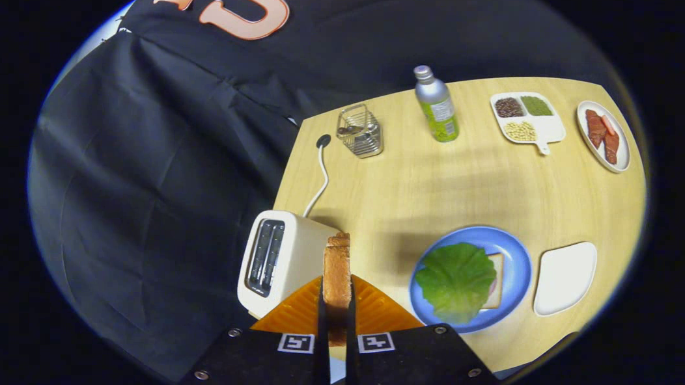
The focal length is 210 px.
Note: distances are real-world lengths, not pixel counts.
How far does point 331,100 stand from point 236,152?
525 mm

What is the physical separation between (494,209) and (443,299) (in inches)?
7.56

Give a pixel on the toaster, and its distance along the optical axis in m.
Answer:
[275, 261], 0.306 m

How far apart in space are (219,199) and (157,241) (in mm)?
348

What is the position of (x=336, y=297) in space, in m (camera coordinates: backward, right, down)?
(-0.105, -0.003, 0.067)

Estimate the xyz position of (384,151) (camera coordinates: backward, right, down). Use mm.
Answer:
(-496, 101, -113)

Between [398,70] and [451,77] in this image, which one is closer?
[451,77]

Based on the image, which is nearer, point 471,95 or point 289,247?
point 289,247

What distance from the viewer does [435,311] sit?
10.62 inches

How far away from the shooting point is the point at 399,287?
1.113ft

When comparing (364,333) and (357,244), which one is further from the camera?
(357,244)

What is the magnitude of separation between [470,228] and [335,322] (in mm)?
278

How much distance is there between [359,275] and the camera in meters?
0.40

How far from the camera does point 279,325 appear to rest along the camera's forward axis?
77 mm

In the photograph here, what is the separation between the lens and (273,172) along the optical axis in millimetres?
1021

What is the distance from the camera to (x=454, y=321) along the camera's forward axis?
242mm

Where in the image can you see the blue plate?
(516, 266)

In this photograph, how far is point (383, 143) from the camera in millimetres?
496

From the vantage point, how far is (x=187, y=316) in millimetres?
525
